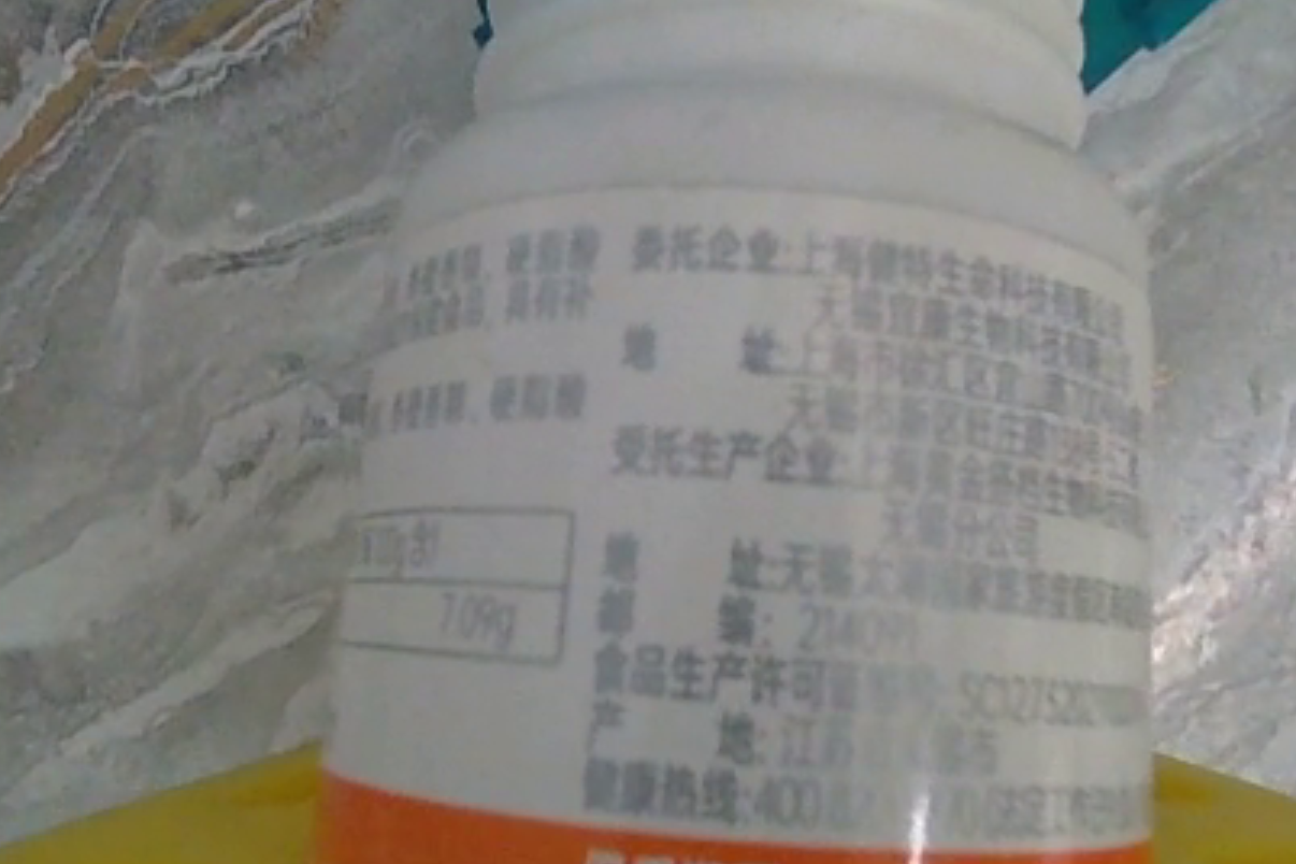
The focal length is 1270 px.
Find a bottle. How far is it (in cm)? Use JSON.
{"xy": [739, 785], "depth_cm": 5.2}
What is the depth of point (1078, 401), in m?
0.06
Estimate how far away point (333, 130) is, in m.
0.12
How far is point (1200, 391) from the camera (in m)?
0.12
